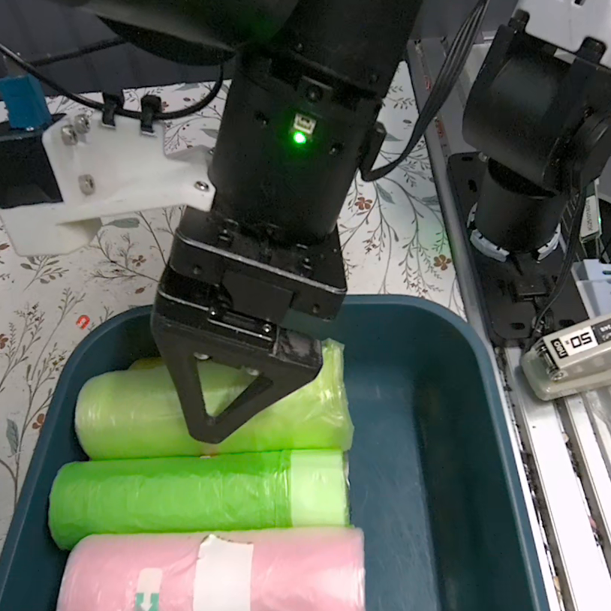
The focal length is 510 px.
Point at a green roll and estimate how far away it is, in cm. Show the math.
Position in the image: (243, 492)
Edge pixels: (50, 507), (346, 485)
Apparent size = √((346 − 50)² + (507 − 485)²) = 297 px
Physical size ≈ 14.4 cm
Depth = focal length × physical size / apparent size = 510 × 14.4 / 297 = 24.7 cm
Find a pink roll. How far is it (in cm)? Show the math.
Position in the image: (238, 597)
Edge pixels: (58, 600), (363, 600)
Apparent size = 363 − 58 = 305 px
Physical size ≈ 12.8 cm
Depth = focal length × physical size / apparent size = 510 × 12.8 / 305 = 21.4 cm
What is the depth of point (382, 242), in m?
0.429
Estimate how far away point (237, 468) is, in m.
0.248
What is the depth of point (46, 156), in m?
0.193
